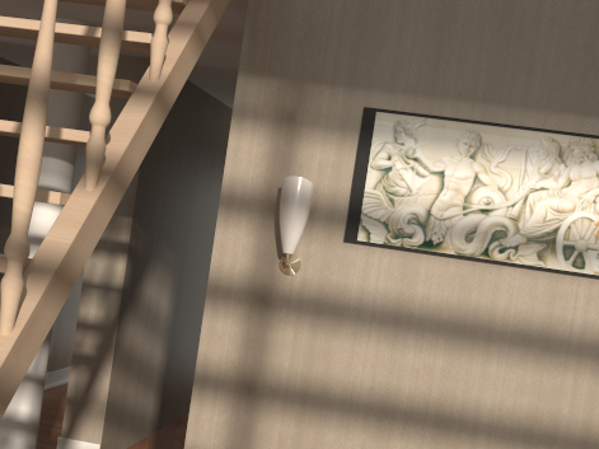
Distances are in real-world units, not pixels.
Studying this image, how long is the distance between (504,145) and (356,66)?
1.96 feet

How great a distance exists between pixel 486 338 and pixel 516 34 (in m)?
1.07

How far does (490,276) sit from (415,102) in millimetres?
676

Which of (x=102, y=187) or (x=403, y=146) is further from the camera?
(x=403, y=146)

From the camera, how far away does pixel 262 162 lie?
13.6ft

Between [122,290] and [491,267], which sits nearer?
[491,267]

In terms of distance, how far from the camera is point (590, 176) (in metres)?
3.97

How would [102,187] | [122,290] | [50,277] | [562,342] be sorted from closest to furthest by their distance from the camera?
[50,277], [102,187], [562,342], [122,290]

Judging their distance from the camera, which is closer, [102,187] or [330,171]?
[102,187]

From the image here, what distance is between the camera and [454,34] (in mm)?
4069

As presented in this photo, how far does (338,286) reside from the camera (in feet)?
13.4

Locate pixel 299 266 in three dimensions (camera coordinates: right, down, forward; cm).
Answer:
(0, 15, 411)

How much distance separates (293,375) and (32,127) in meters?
1.96

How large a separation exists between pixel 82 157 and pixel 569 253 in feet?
19.0

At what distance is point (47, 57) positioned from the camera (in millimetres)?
2394

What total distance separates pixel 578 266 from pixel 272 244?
1081mm

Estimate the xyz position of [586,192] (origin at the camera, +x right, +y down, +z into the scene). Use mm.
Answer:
(995, -108, 3974)

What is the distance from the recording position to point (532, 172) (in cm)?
400

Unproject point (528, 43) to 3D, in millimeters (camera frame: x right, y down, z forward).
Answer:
(800, -631, 4029)

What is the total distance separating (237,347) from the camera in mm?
4145

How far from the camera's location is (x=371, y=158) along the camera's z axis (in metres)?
4.08

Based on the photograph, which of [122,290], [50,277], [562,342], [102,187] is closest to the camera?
[50,277]

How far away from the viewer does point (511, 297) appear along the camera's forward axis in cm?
401
